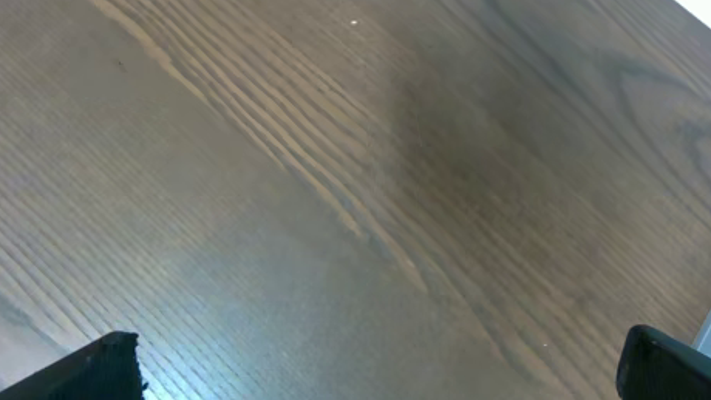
**Question:** how about the point at x=118, y=203, is it farther than 25 centimetres from the camera
Yes or no?
**Answer:** yes

**Question:** Roughly how much farther back than the point at x=453, y=393 is the point at x=558, y=79 in centimetres? Number only.
**Answer:** 5.4

**Question:** Compute the depth of the point at x=149, y=44 in camera coordinates. Give it in centimetres. Number only.
**Answer:** 38.7

**Question:** What's the camera depth reading for the point at x=359, y=195 in centimetres? Number only.
**Answer:** 38.1

**Question:** The point at x=149, y=44 to the point at x=118, y=203, how far in centimetres? Number only.
**Answer:** 12.6

**Question:** Is the point at x=518, y=124 less than 20 centimetres away from where the picture was taken? Yes or no?
**Answer:** no

